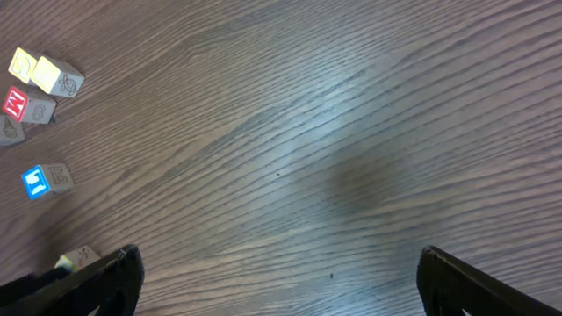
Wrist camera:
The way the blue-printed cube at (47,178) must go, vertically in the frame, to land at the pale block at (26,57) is up.
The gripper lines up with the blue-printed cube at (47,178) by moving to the left.
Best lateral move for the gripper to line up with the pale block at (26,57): left.
